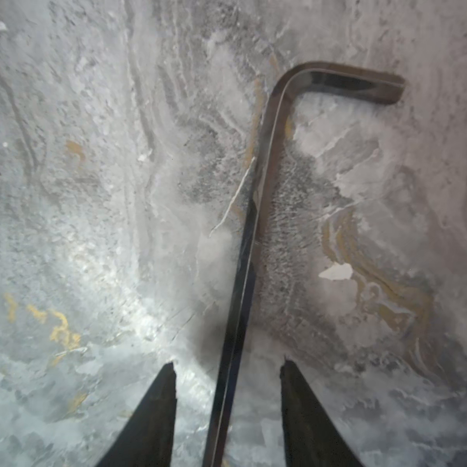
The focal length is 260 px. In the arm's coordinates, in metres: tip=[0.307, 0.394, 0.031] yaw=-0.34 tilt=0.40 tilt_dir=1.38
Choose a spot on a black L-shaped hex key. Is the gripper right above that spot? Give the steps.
Black L-shaped hex key: at (321, 76)
Spot straight below the gripper: (223, 353)
Error right in the picture ≈ 0.037 m
Error up in the picture ≈ 0.102 m
Picture right, in the arm's axes = (cos(yaw), sin(yaw)) = (cos(-0.34), sin(-0.34)) = (0.943, -0.333)
Picture up, in the arm's axes = (-sin(yaw), cos(yaw)) = (0.333, 0.943)
Move = error right × picture right + error up × picture up = 0.037 × (0.943, -0.333) + 0.102 × (0.333, 0.943) = (0.069, 0.084) m
New position = tip + move = (0.307, 0.394) + (0.069, 0.084) = (0.376, 0.478) m
Distance to move = √(0.069² + 0.084²) = 0.109 m
Lined up (within 0.02 m)? 0.109 ≥ 0.02, so no
